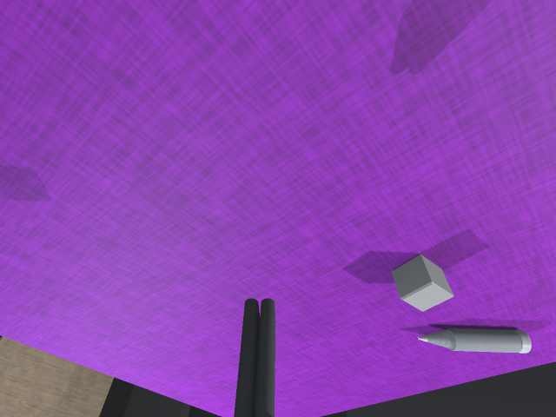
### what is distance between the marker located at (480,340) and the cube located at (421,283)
roughly 11.5 centimetres

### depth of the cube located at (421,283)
roughly 20.3 centimetres

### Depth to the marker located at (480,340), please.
roughly 26.4 centimetres

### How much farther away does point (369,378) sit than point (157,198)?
roughly 16.2 centimetres

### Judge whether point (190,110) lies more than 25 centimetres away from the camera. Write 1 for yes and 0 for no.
0

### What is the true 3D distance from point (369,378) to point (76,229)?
roughly 32.1 centimetres

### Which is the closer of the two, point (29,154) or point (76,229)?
point (29,154)

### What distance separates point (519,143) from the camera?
roughly 16.1 centimetres

